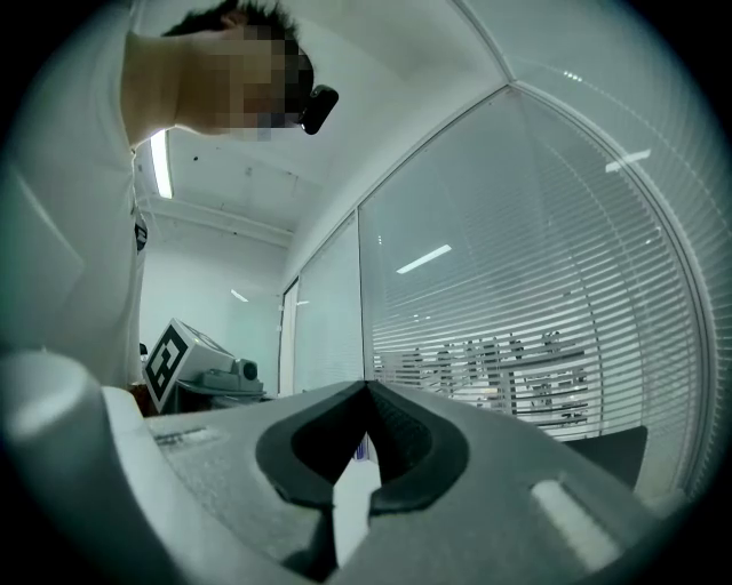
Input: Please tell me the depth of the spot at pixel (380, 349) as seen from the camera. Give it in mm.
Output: Approximately 801 mm.
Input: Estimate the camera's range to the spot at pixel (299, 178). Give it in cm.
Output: Estimated at 211.9 cm.
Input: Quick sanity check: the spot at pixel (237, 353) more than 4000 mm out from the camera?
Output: no
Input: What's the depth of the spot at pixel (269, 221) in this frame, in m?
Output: Roughly 2.695 m from the viewpoint.
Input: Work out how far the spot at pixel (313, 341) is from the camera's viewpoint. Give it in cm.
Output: The camera is 143.7 cm from the spot at pixel (313, 341).
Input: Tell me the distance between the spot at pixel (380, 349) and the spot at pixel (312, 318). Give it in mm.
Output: About 954 mm.
